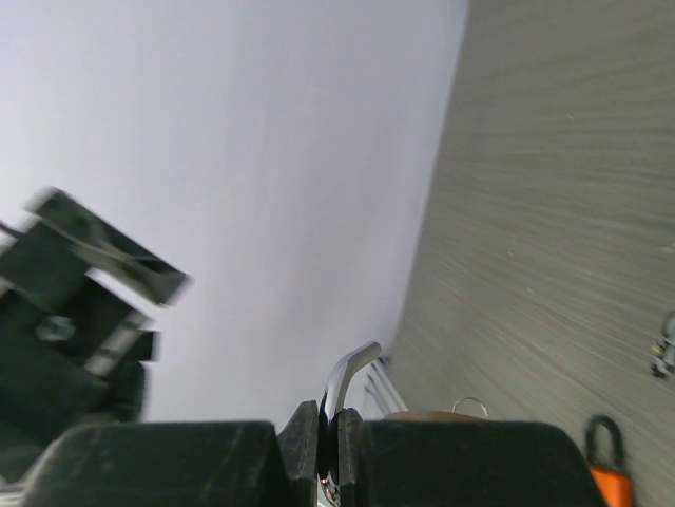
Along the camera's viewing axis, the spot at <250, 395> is 0.738 m out.
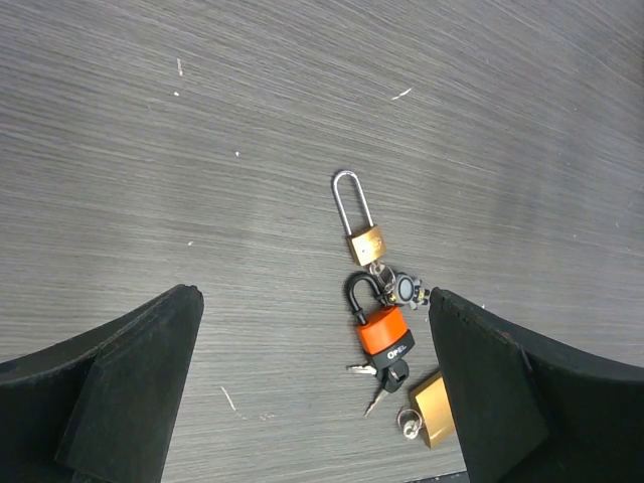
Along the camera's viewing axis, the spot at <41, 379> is 0.064 m out.
